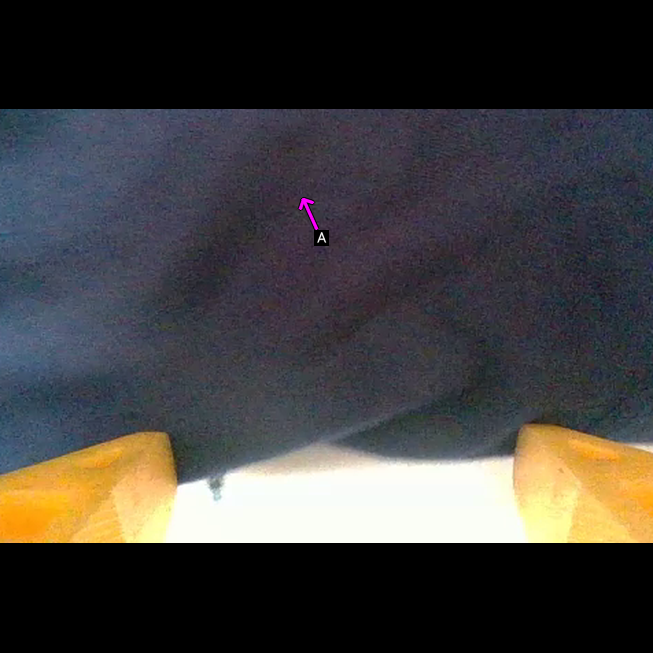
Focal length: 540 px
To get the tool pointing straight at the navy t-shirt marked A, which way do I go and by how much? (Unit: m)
0.007 meters to the left; 0.038 meters up.
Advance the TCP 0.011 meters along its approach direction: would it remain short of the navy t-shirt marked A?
Yes.
